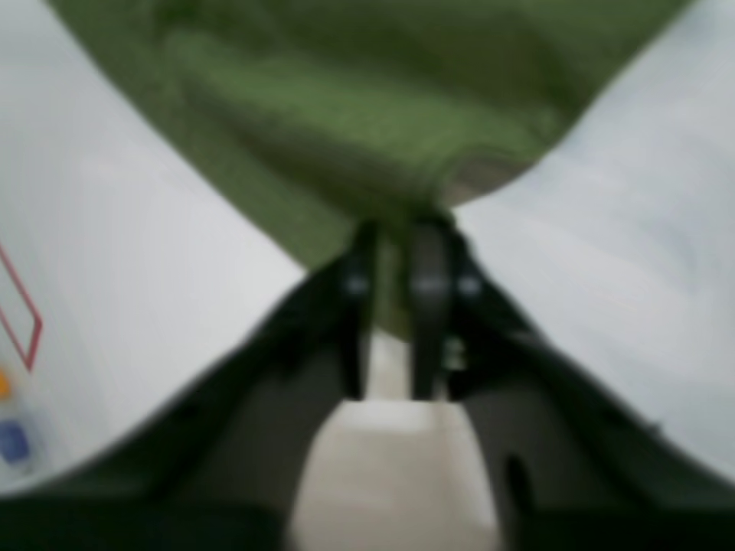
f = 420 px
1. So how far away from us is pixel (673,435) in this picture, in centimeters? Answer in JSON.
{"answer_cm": 9.1}
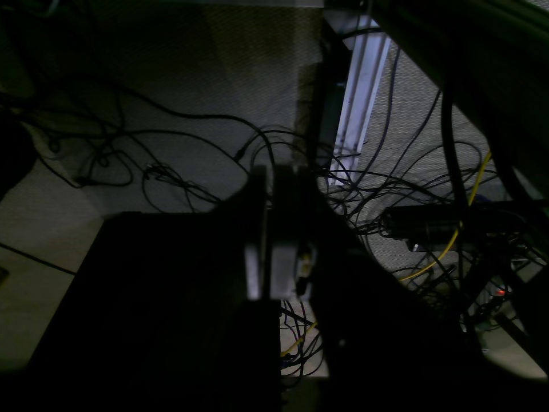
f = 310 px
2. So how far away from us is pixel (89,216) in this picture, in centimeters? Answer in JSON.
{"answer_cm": 83.7}
